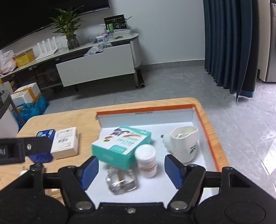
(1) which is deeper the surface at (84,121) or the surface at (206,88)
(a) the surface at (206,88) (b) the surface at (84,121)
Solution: (a) the surface at (206,88)
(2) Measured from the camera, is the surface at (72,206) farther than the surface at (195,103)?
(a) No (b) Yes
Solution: (a) No
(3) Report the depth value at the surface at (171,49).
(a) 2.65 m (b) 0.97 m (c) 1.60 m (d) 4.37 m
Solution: (c) 1.60 m
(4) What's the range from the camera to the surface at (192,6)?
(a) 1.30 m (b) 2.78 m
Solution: (a) 1.30 m
